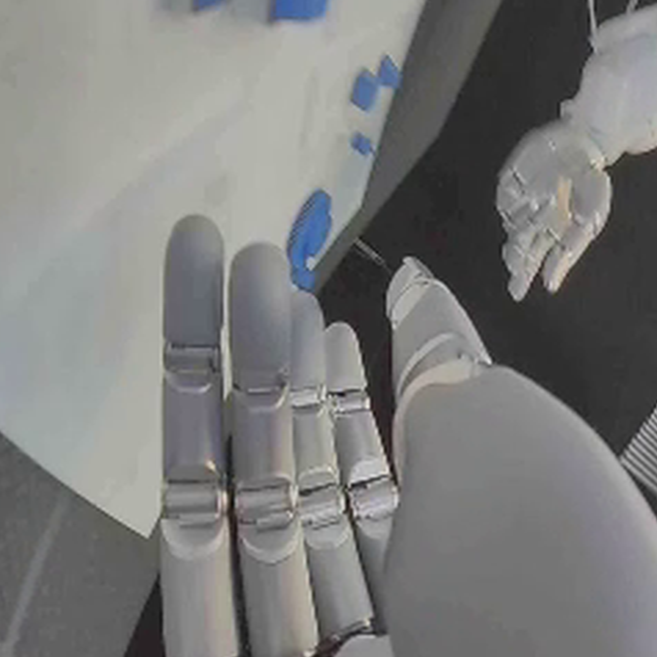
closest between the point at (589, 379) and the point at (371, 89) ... The point at (371, 89)
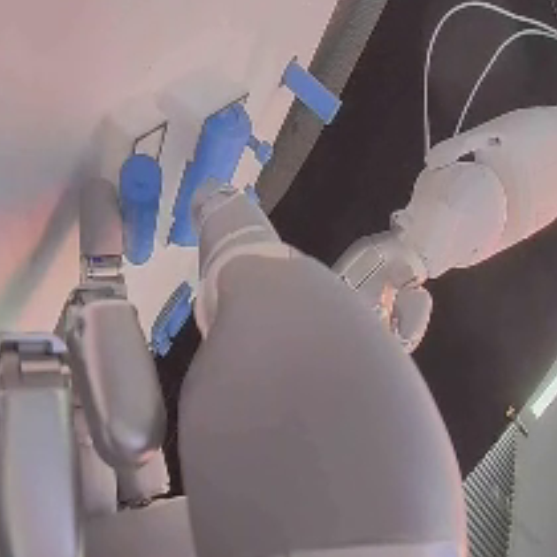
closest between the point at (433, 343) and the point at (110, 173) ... The point at (110, 173)
